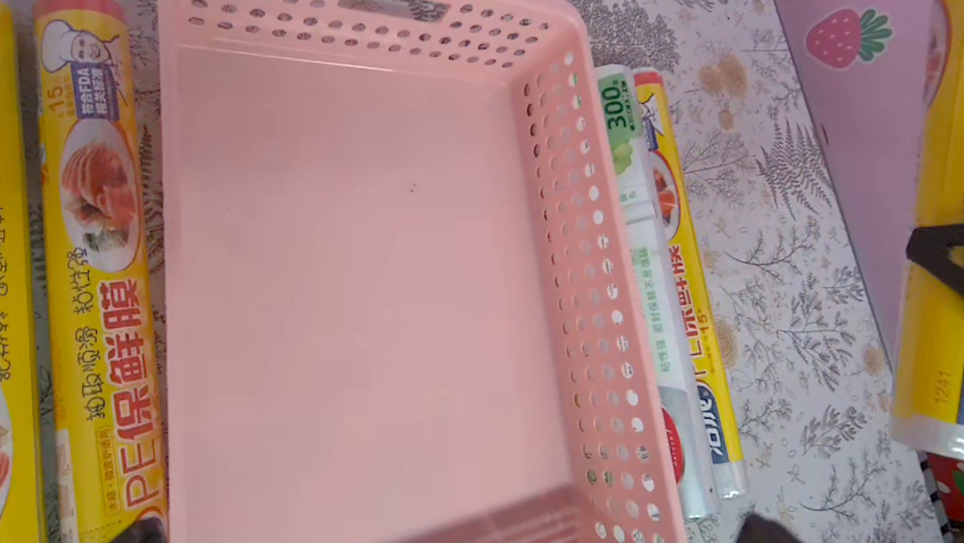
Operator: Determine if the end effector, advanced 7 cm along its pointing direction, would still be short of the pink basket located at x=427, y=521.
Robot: Yes.
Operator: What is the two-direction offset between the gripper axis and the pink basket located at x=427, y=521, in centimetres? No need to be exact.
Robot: It's 2 cm left and 21 cm down.
